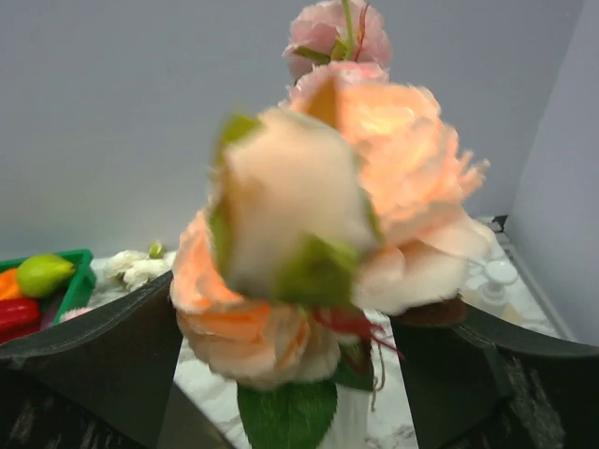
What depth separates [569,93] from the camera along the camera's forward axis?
0.50 meters

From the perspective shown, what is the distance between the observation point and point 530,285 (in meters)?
0.59

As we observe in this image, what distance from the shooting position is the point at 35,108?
51.0cm

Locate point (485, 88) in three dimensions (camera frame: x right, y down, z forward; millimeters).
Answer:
(265, -200, 526)

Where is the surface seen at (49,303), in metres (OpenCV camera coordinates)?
(-0.406, 0.124, 0.583)

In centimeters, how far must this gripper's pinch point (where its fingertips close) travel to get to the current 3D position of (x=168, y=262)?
58.0

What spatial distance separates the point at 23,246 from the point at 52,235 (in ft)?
0.23

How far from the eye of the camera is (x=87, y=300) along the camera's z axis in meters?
0.61

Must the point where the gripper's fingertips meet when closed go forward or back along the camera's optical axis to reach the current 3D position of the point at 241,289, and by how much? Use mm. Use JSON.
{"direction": "back", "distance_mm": 70}

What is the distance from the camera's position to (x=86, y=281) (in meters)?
0.60

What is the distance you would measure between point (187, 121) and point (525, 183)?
0.56m

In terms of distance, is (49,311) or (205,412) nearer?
(205,412)

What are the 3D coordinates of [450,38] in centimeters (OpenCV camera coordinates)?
(19.6, -24.8, 48.0)

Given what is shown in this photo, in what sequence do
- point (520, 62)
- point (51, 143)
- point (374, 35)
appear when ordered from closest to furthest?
point (374, 35) < point (520, 62) < point (51, 143)

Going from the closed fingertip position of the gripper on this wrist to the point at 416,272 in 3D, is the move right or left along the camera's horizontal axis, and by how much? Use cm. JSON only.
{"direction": "right", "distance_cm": 3.1}

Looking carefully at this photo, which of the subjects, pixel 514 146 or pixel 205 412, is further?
pixel 514 146

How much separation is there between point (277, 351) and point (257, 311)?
10 millimetres

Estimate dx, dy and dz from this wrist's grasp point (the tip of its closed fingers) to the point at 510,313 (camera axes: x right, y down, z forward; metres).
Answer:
(0.232, 0.075, 0.246)

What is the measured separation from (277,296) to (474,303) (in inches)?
14.96

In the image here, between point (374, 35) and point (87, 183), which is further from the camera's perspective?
point (87, 183)

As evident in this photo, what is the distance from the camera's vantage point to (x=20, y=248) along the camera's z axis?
2.237 feet

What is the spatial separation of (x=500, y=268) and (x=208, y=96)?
428 millimetres

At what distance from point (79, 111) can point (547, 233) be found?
2.396ft

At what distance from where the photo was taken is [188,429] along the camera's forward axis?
449mm

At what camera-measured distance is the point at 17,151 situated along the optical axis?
551mm

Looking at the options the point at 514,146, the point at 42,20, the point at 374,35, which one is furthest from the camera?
the point at 514,146

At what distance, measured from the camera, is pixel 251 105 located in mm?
526
